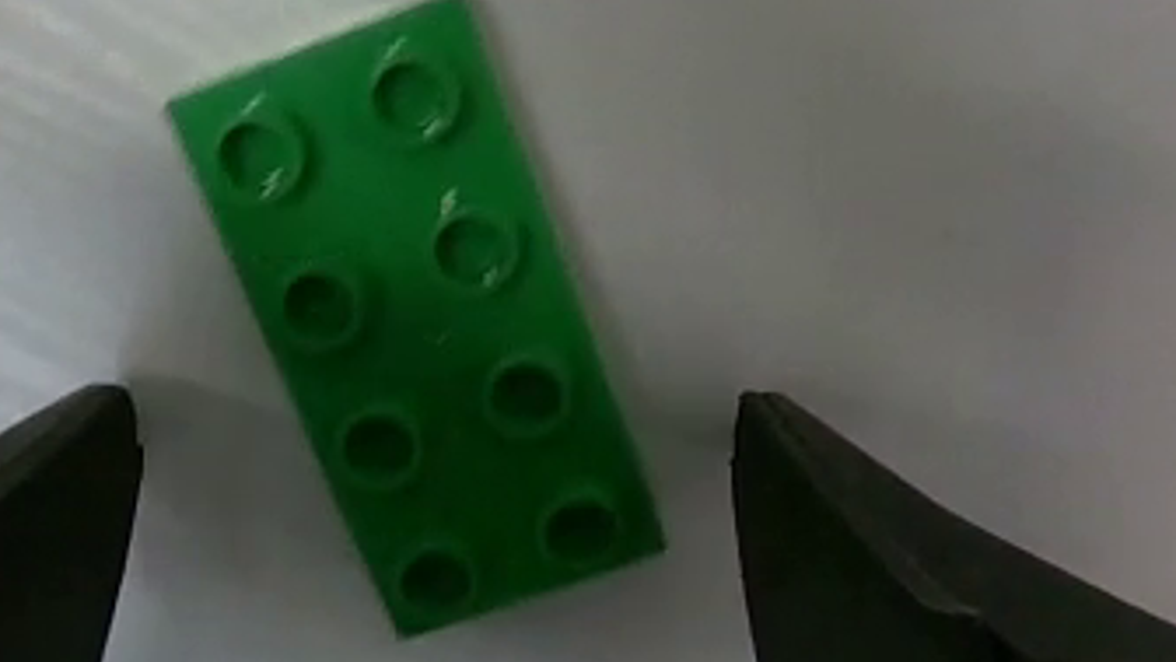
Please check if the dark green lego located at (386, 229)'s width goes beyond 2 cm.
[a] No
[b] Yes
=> [b] Yes
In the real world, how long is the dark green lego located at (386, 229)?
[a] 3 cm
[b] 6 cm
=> [b] 6 cm
